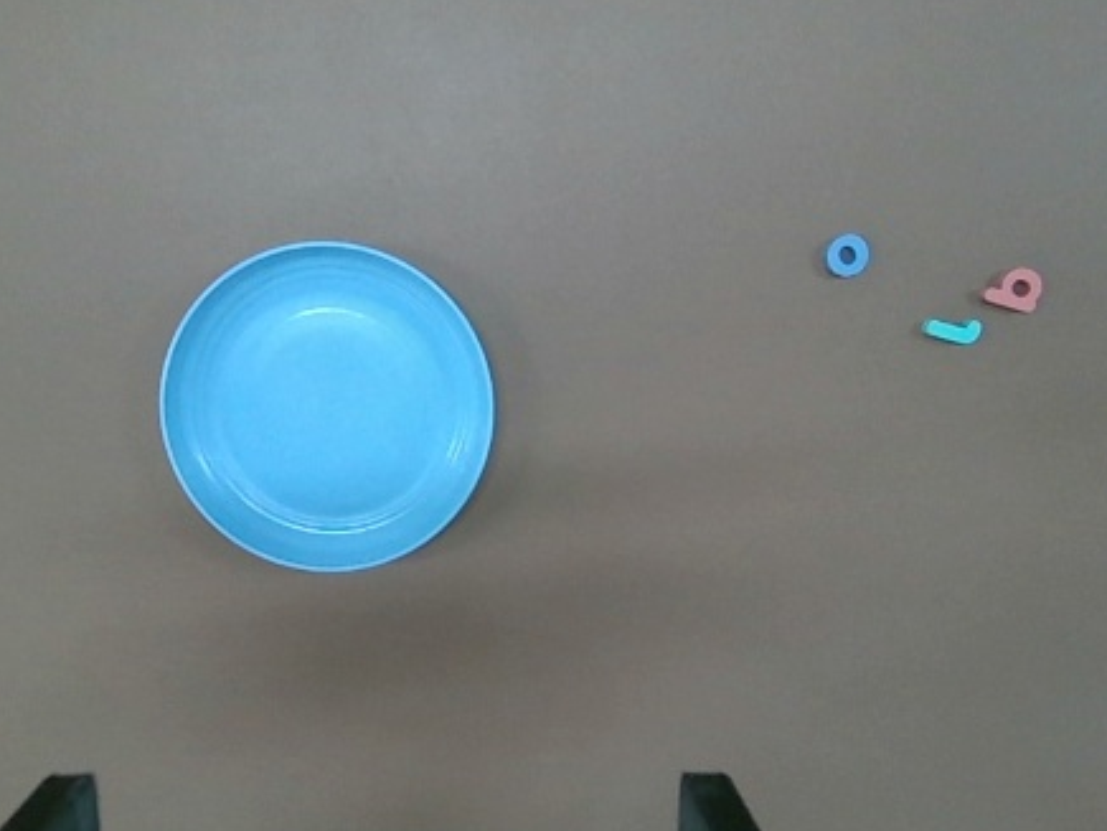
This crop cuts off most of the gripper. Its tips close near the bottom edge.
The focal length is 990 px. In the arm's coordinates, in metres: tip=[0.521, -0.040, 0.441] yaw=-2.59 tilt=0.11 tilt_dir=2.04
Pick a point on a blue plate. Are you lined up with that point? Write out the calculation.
Blue plate: pixel (326, 392)
Spot straight below the gripper: (443, 381)
Error right in the picture ≈ -0.071 m
Error up in the picture ≈ -0.006 m
Picture right, in the arm's axes = (cos(yaw), sin(yaw)) = (cos(-2.59), sin(-2.59)) = (-0.852, -0.524)
Picture up, in the arm's axes = (-sin(yaw), cos(yaw)) = (0.524, -0.852)
Move = error right * picture right + error up * picture up = -0.071 * (-0.852, -0.524) + (-0.006) * (0.524, -0.852) = (0.057, 0.042) m
New position = tip + move = (0.521, -0.040) + (0.057, 0.042) = (0.578, 0.002) m
Length of the move = sqrt(0.057^2 + 0.042^2) = 0.071 m
Lined up (within 0.02 m)? 0.071 >= 0.02, so no
